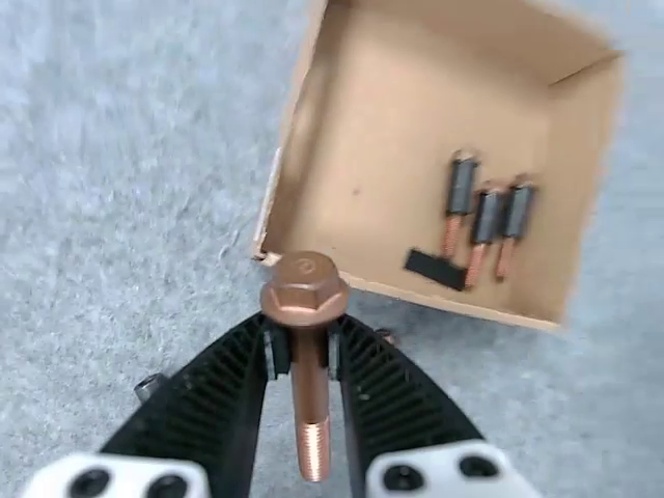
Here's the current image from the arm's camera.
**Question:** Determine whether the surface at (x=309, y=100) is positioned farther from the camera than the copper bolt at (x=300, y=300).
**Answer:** yes

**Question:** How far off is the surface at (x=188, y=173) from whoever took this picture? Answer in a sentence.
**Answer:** The estimated depth of the surface at (x=188, y=173) from the camera is 12.0 inches.

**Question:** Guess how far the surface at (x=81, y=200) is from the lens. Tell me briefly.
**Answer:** The depth at the surface at (x=81, y=200) is 11.4 inches.

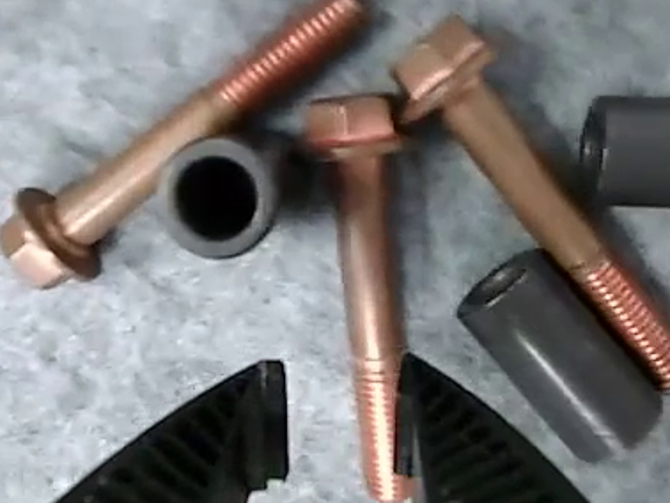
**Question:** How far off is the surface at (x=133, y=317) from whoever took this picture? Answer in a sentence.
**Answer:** The estimated depth of the surface at (x=133, y=317) from the camera is 6.3 inches.

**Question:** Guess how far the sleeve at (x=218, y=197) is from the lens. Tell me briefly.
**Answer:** The depth at the sleeve at (x=218, y=197) is 5.5 inches.

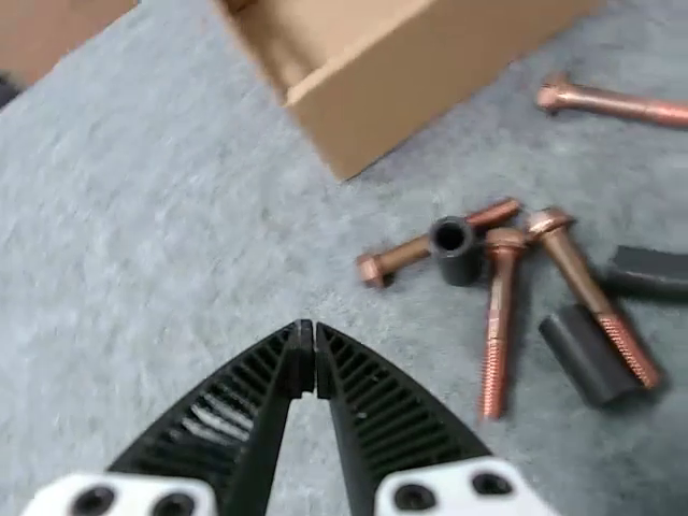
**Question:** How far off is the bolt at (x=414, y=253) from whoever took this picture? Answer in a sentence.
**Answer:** The estimated depth of the bolt at (x=414, y=253) from the camera is 8.5 inches.

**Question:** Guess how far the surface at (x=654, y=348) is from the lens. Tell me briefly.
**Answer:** The depth at the surface at (x=654, y=348) is 6.8 inches.

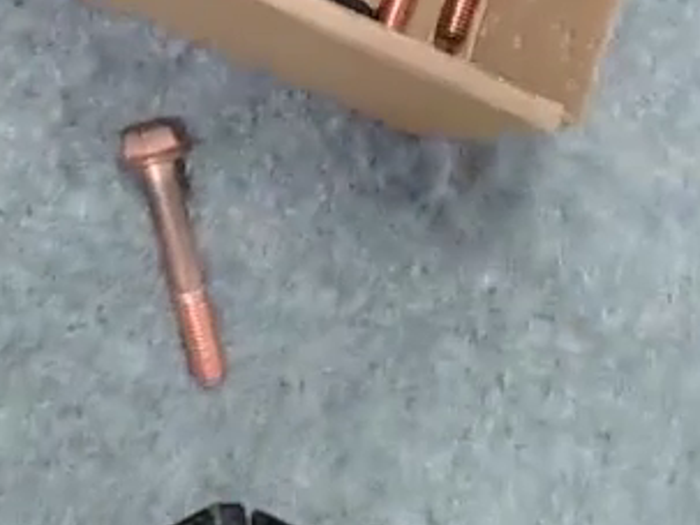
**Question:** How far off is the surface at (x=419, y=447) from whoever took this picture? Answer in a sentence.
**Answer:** The estimated depth of the surface at (x=419, y=447) from the camera is 13.7 inches.

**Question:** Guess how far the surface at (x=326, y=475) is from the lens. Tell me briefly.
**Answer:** The depth at the surface at (x=326, y=475) is 13.0 inches.

